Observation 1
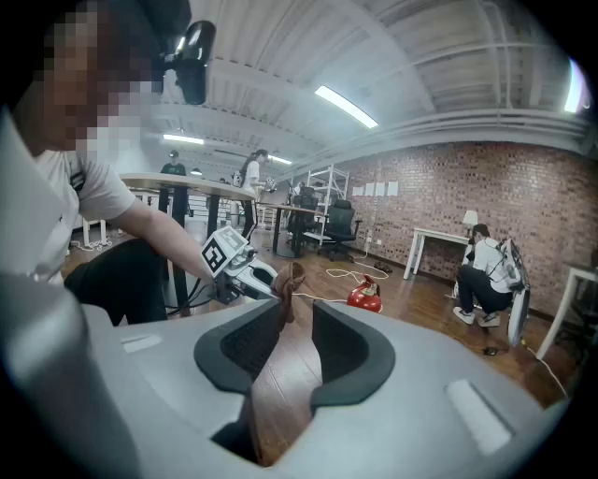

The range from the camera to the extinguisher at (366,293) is 18 inches.
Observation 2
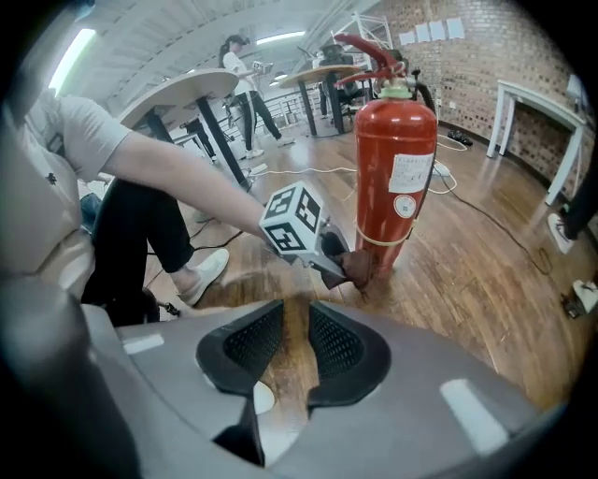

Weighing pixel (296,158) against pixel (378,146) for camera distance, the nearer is pixel (378,146).
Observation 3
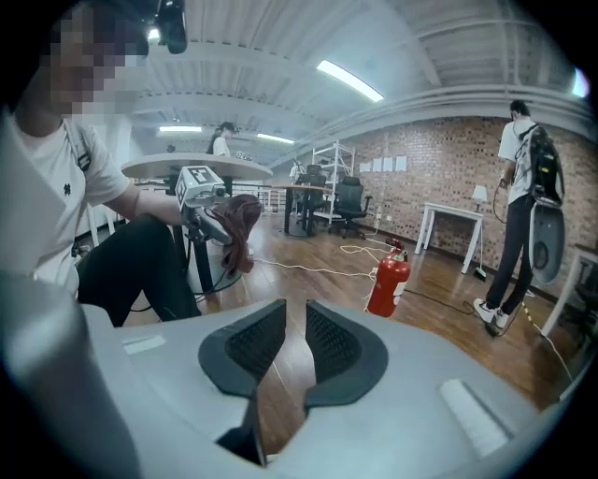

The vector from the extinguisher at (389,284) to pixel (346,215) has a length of 70 inches.
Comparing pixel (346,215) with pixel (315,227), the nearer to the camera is pixel (346,215).
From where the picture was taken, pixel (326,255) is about 53 inches away.
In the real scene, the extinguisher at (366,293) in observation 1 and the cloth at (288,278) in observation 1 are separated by 14 inches, point to point.
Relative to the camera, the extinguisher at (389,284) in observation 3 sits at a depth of 17 inches.
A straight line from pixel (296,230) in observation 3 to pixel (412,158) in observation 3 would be 93 inches long.
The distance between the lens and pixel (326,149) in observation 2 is 41 inches.
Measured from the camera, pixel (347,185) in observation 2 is 25 inches away.
